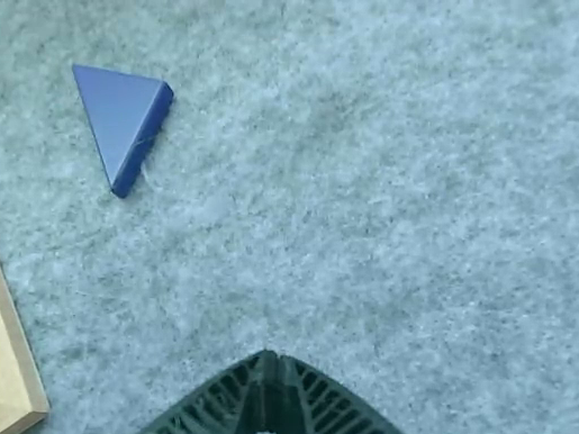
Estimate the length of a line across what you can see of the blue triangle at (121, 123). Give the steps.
True span ≈ 3.0 cm
Opposite edges: (93, 133), (169, 108)
Span in the image = √((169 - 93)² + (133 - 108)²) = 80 px
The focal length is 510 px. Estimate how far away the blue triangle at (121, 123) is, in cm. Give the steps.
Distance from the camera = focal length · true span / span in the image = 510 · 3.0 / 80 = 19.1 cm
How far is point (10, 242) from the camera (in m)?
0.20
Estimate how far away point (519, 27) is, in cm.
17.3
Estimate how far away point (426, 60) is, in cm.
17.8
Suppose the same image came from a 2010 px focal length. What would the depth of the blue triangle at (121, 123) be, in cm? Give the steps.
Distance from the camera = focal length · true span / span in the image = 2010 · 3.0 / 80 = 75.4 cm
